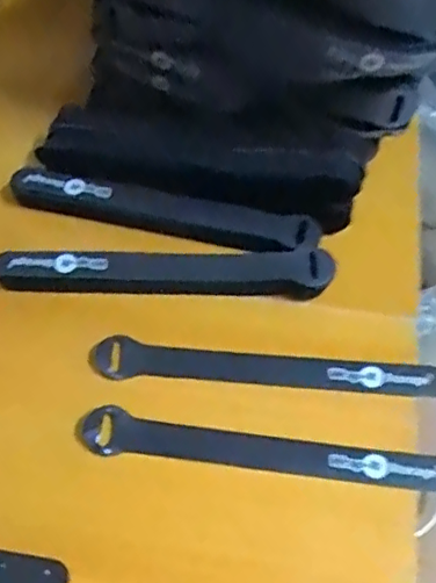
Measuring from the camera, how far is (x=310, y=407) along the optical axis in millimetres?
369

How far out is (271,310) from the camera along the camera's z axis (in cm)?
39.6

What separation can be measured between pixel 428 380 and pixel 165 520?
0.17m

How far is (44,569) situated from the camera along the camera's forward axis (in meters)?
0.32

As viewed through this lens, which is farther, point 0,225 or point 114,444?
point 0,225

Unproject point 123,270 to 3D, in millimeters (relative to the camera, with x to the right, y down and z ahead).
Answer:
(-58, -13, 400)

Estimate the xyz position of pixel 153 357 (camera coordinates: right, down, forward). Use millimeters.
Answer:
(-38, 39, 384)

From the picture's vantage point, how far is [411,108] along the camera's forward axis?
0.40 meters

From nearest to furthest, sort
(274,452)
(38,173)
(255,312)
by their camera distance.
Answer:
(274,452) < (255,312) < (38,173)

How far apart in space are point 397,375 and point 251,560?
135mm

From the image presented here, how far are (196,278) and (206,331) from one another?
0.113 ft

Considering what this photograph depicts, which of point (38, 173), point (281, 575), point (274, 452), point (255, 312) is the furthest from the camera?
point (38, 173)

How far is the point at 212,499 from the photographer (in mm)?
340

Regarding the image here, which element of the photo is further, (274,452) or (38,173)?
(38,173)

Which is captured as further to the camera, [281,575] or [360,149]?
[360,149]

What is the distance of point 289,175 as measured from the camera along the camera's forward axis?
41.7 cm

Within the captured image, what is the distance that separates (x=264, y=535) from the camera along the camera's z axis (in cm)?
33.2

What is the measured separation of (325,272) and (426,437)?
89.8 centimetres

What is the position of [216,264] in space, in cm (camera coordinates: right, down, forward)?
(-0.1, -1.6, 40.0)

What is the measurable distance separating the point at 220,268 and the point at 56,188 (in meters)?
0.13

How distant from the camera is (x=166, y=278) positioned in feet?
1.32

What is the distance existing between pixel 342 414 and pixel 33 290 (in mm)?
202

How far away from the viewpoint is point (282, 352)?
0.38 meters
